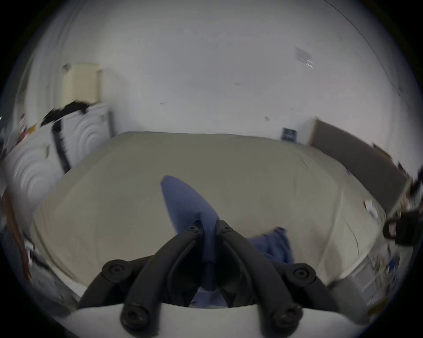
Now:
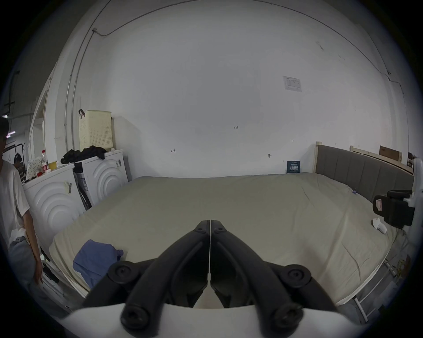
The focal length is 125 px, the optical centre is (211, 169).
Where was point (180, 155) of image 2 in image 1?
[171, 107]
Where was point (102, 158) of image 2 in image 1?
[84, 113]
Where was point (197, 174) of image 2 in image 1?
[188, 130]
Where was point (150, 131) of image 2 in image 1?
[139, 81]
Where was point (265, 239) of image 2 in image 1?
[270, 200]
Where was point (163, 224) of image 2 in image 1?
[150, 178]
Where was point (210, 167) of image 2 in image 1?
[203, 122]
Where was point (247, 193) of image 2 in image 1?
[244, 151]
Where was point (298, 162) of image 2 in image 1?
[294, 132]
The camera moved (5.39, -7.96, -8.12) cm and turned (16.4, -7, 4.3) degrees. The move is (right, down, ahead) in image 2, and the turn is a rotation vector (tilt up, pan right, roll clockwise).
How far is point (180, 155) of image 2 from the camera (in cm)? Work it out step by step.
In image 1: (171, 107)
Lens distortion: too large to triangulate
Depth ≈ 125.0 cm
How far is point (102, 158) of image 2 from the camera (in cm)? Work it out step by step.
In image 1: (84, 113)
Lens distortion: too large to triangulate
Depth ≈ 85.7 cm
